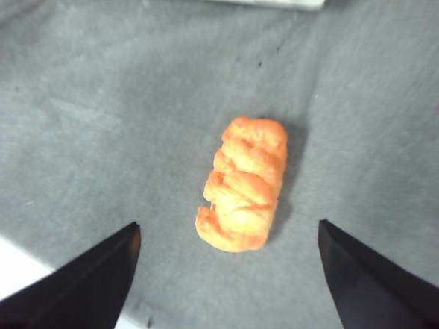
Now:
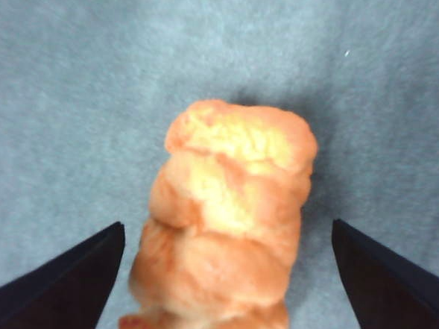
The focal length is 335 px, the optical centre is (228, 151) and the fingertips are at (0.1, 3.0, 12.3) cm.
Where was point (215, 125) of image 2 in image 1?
[242, 127]
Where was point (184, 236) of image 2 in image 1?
[226, 172]
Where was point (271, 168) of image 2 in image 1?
[264, 144]
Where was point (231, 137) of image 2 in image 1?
[248, 132]
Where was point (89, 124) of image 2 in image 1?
[189, 134]
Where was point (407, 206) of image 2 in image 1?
[344, 172]
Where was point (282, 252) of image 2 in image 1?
[268, 180]
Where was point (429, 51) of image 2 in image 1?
[361, 93]
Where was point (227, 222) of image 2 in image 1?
[244, 166]
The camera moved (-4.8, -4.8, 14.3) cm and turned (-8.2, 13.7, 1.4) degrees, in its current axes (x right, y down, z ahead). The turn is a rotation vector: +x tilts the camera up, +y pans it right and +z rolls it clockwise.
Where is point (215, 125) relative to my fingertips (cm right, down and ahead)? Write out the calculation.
Match in image 1: (242, 127)
Lens distortion: small
Corrected for the turn = (242, 127) rotated by (8.2, -13.7, -1.4) degrees = (159, 77)
Disparity in x = 159 - 215 = -56 px
Pixels from centre = 159 - 228 = -69 px
Depth = (focal length * move right - pixels from centre * move ahead) / disparity = (335 * (-4.8) - (-69) * 14.3) / (-56) = (-1608 - (-986.7)) / (-56) = -621.3 / (-56) = 11.1 cm
Right of the camera = (x - centre x) * depth / focal length = (215 - 228) * 11.1 / 335 = -0.4 cm
Down from the camera = (y - centre y) * depth / focal length = (125 - 151) * 11.1 / 335 = -0.9 cm
From the fingertips = (right, down, depth) - fingertips = (-0.4, -0.9, 11.1) - (0.1, 3.0, 12.3) = (-0.5, -3.9, -1.2) cm
Between the fingers? no
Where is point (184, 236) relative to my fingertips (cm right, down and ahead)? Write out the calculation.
Match in image 1: (226, 172)
Lens distortion: small
Corrected for the turn = (226, 172) rotated by (8.2, -13.7, -1.4) degrees = (144, 125)
Disparity in y = 125 - 236 = -111 px
Pixels from centre = 125 - 151 = -26 px
Depth = (focal length * move down - pixels from centre * move ahead) / disparity = (335 * (-4.8) - (-26) * 14.3) / (-111) = (-1608 - (-371.8)) / (-111) = -1236.2 / (-111) = 11.1 cm
Right of the camera = (x - centre x) * depth / focal length = (184 - 228) * 11.1 / 335 = -1.5 cm
Down from the camera = (y - centre y) * depth / focal length = (236 - 151) * 11.1 / 335 = 2.8 cm
From the fingertips = (right, down, depth) - fingertips = (-1.5, 2.8, 11.1) - (0.1, 3.0, 12.3) = (-1.6, -0.2, -1.2) cm
Between the fingers? yes
